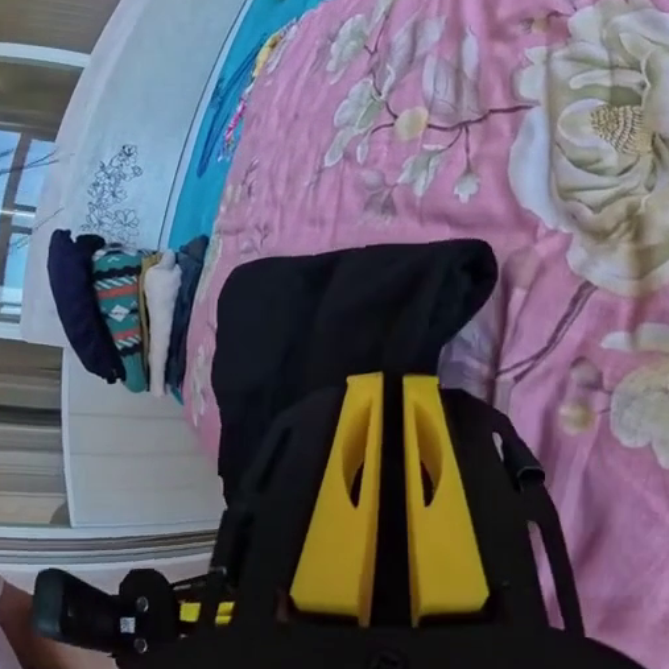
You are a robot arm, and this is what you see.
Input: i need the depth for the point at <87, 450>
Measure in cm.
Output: approx. 144.2 cm
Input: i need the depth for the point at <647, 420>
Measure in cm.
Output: approx. 11.7 cm
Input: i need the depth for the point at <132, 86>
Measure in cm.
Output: approx. 111.7 cm
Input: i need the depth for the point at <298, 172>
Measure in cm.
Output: approx. 45.3 cm
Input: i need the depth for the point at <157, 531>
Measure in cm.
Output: approx. 164.9 cm
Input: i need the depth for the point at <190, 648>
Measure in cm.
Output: approx. 4.3 cm
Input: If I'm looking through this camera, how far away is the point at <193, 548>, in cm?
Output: approx. 173.7 cm
